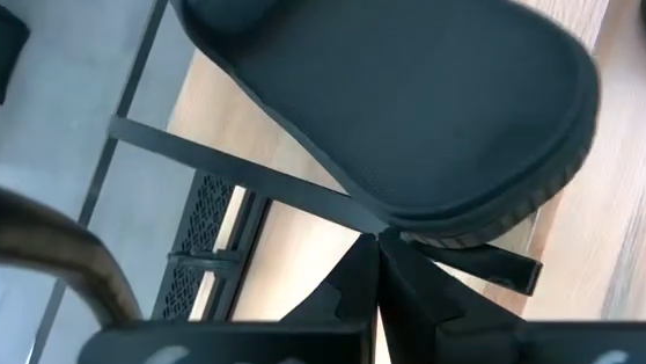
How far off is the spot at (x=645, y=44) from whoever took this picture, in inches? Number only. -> 10.1
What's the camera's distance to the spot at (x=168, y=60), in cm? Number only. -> 168.2
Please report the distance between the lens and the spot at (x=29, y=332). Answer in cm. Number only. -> 181.9
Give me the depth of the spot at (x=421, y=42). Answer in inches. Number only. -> 4.9
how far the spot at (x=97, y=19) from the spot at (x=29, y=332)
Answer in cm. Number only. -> 154.2
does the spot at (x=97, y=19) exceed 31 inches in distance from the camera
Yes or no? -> yes
